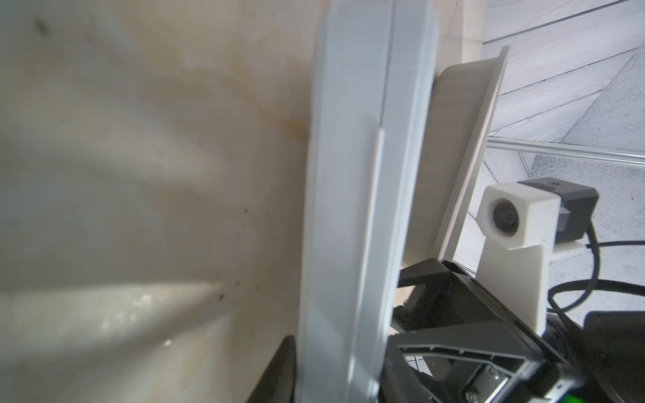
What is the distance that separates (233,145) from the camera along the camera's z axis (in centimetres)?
7.4

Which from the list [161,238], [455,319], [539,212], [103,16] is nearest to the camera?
[103,16]

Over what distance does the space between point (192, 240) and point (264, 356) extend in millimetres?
85

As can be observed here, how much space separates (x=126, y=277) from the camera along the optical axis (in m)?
0.061

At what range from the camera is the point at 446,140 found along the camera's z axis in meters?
0.217

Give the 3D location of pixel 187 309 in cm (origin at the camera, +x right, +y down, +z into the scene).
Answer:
(-5.0, 3.3, 7.9)

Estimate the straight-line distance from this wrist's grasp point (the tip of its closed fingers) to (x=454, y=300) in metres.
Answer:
0.114

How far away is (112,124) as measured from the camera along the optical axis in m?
0.050

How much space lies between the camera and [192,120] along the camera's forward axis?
0.063 meters

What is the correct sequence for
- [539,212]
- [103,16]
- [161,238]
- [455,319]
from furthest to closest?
[455,319] > [539,212] > [161,238] > [103,16]

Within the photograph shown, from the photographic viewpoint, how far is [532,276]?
0.123m

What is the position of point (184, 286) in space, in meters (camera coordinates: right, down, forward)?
(-0.049, 0.024, 0.076)

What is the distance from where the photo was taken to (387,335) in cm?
6.6

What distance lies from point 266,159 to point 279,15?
4.4cm

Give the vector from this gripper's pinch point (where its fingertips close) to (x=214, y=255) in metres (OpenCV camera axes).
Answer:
(-0.042, -0.035, -0.013)

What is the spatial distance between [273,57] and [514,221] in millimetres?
136

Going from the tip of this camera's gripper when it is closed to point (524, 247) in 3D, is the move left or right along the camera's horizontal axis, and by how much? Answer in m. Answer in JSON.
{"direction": "right", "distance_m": 0.100}

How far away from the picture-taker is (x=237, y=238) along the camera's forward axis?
8.8 cm

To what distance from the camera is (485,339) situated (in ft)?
0.399

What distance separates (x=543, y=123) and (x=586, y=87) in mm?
169

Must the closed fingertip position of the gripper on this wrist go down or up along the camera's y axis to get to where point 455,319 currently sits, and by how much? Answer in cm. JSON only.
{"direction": "down", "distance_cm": 2.1}

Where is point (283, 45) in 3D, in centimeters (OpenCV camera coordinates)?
(-1.6, -5.4, 7.9)

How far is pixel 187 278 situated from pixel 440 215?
188mm

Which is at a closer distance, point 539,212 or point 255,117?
point 255,117

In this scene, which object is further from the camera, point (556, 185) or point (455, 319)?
point (455, 319)

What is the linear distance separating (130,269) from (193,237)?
1.7cm
